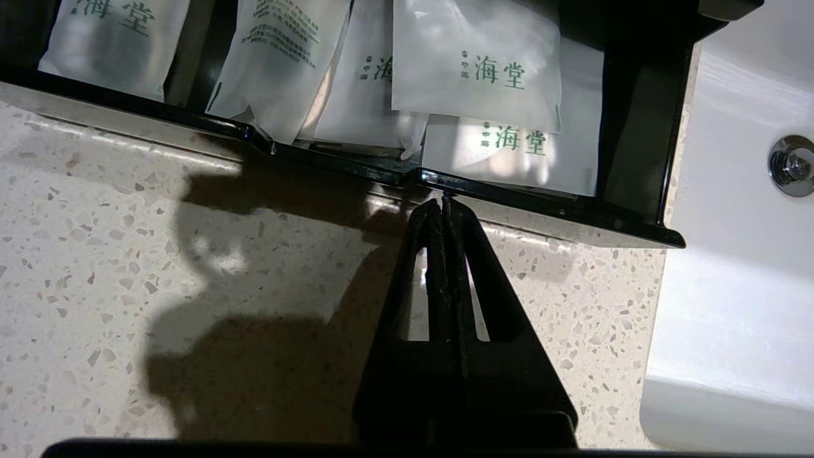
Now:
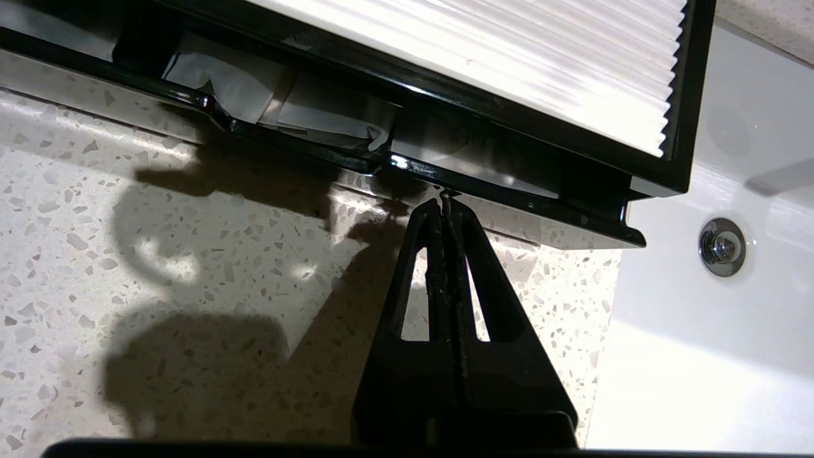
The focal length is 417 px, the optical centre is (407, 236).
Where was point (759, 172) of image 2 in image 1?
out of view
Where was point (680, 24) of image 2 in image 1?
out of view
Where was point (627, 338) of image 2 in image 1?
[691, 260]
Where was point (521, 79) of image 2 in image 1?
out of view
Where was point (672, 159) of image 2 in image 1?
out of view
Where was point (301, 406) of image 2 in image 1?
[383, 270]
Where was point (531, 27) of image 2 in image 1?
out of view
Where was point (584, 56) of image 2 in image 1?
out of view
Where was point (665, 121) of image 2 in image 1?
out of view
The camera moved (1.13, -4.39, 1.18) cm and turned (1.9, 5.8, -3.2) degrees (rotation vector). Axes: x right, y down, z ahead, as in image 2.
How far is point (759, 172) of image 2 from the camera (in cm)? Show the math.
In image 1: out of view, so can't triangulate
Depth ≈ 37.8 cm
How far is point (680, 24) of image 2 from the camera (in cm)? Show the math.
In image 1: out of view, so can't triangulate
Depth ≈ 12.6 cm
